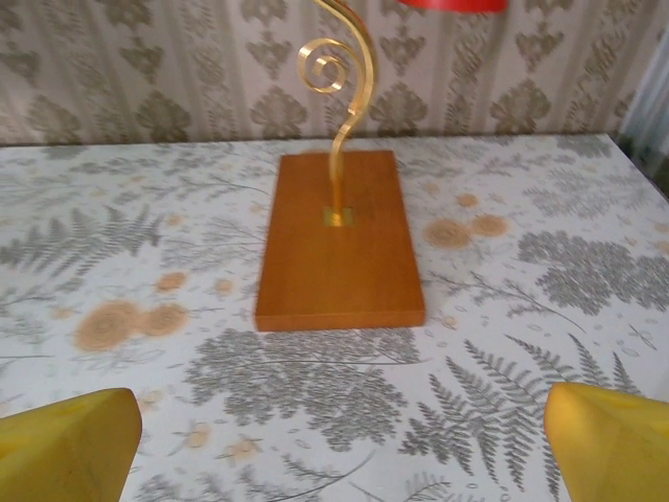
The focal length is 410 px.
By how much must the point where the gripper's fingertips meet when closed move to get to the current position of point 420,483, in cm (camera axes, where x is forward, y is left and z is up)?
(12.5, -4.4, -9.0)

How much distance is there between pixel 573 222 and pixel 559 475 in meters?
0.228

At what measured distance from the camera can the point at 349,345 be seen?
11.13 inches

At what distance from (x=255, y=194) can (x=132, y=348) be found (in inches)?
7.52

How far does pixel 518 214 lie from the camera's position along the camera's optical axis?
0.376 metres

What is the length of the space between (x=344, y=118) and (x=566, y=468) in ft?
1.488

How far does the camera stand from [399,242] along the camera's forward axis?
1.081ft

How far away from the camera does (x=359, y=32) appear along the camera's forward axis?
25.1 cm

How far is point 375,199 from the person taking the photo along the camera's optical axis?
373 millimetres

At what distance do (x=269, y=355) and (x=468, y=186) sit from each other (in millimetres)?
260

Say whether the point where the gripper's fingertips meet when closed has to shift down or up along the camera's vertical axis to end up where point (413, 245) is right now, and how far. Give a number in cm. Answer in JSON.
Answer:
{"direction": "up", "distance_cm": 4.0}

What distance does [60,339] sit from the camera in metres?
0.296

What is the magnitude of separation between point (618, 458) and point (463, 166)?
0.395 m

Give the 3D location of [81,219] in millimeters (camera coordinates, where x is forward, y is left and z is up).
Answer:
(398, 253, 31)

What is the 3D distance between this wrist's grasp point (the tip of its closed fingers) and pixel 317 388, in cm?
17.6

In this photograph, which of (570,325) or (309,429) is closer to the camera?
(309,429)

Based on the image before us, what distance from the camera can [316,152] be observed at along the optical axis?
471 millimetres

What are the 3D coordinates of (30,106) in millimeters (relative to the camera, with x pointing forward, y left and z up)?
(491, 373, 176)

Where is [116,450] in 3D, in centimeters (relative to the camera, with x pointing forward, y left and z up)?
(8.5, 4.7, -4.2)

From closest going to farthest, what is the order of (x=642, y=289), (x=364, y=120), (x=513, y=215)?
(x=642, y=289) → (x=513, y=215) → (x=364, y=120)

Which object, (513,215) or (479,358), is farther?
(513,215)

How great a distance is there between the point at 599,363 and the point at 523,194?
0.610ft

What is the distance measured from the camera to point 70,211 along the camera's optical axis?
407 millimetres

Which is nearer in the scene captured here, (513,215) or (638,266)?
(638,266)

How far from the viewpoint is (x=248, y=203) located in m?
0.404

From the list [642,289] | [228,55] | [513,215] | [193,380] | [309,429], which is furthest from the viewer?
[228,55]

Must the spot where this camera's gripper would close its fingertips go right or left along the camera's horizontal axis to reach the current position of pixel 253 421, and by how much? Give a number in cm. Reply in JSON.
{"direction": "left", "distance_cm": 5.2}
